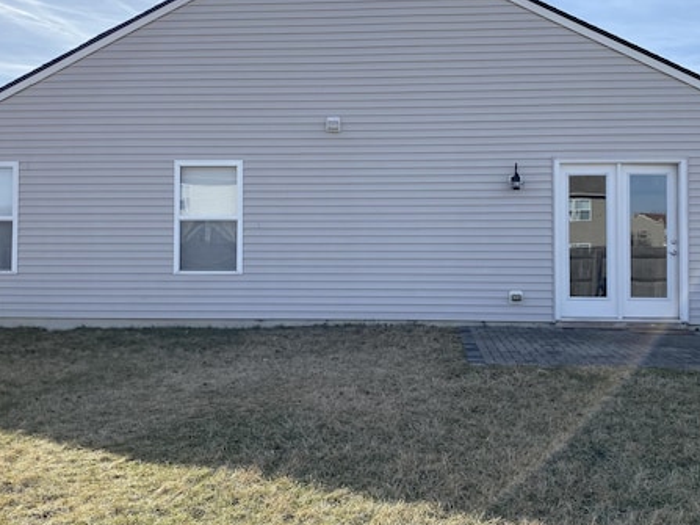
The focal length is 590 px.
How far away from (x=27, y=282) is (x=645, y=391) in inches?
329

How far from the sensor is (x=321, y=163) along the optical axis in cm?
858

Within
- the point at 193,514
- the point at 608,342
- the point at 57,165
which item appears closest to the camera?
the point at 193,514

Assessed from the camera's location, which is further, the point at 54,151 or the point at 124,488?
the point at 54,151

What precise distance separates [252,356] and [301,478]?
3407mm

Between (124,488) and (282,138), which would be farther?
(282,138)

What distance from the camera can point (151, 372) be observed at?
6.31 meters

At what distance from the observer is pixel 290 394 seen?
532 cm

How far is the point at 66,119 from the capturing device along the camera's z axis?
8.88 m

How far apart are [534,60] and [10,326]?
28.3 feet

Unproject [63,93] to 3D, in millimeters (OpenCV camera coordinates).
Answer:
(-4303, -2550, 8873)

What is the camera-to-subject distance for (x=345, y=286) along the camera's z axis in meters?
8.62

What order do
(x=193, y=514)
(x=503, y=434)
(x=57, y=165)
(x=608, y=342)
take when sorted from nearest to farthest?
(x=193, y=514), (x=503, y=434), (x=608, y=342), (x=57, y=165)

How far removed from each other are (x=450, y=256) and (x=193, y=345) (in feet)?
12.1

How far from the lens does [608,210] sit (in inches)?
326

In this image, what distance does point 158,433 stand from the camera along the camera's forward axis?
4.45 m

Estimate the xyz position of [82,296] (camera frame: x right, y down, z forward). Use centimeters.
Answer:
(-398, 50, 892)

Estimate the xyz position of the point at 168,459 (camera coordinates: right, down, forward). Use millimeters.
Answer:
(-1180, 1279, 3943)

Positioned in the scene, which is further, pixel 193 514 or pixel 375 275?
pixel 375 275

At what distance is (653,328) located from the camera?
8223 millimetres

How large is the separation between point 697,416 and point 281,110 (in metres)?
6.46

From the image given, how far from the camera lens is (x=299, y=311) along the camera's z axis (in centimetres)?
869

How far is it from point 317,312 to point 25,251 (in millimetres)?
4457
